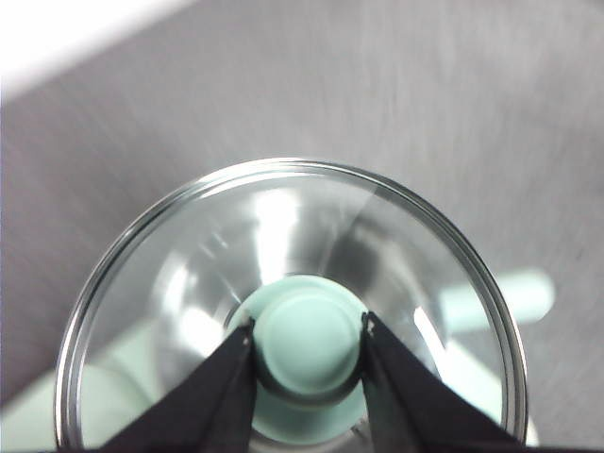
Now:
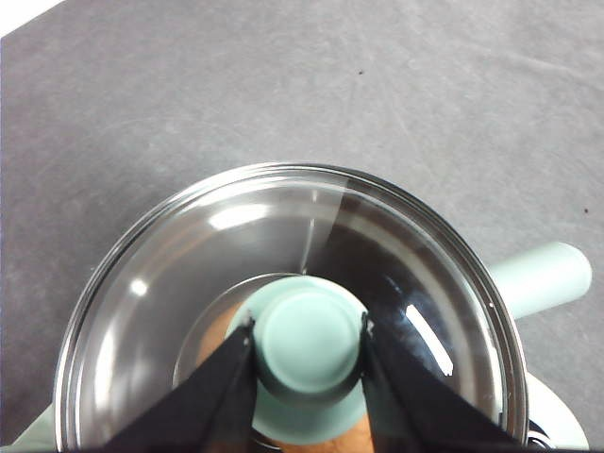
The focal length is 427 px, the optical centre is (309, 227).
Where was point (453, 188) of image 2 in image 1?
[463, 217]
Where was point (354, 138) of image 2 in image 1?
[381, 163]
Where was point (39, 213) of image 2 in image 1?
[111, 195]
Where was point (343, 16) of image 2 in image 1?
[386, 54]
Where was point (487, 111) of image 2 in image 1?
[504, 153]
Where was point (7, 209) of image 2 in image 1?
[85, 189]
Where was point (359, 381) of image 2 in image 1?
moved
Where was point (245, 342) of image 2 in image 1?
on the gripper
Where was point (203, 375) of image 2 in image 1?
on the gripper
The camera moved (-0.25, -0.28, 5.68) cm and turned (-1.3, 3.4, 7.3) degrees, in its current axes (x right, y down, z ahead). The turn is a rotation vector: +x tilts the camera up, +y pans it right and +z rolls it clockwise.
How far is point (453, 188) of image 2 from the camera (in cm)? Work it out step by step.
Same point in image 1: (463, 217)
Lens distortion: small
With the camera's turn undone = (463, 217) rotated by (1.3, -3.4, -7.3) degrees = (432, 190)
Parallax in x = 432 - 453 = -21 px
Pixels from centre = 432 - 309 = 123 px
Depth = (focal length * move right - pixels from centre * move ahead) / parallax = (427 * (-0.25) - 123 * 5.68) / (-21) = (-106.75 - 698.64) / (-21) = -805.39 / (-21) = 38.4 cm
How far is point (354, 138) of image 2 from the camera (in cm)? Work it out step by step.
Same point in image 1: (381, 163)
Lens distortion: small
With the camera's turn undone = (381, 163) rotated by (1.3, -3.4, -7.3) degrees = (346, 147)
Parallax in y = 147 - 138 = 9 px, too small to triangulate
Depth ≈ 39.4 cm
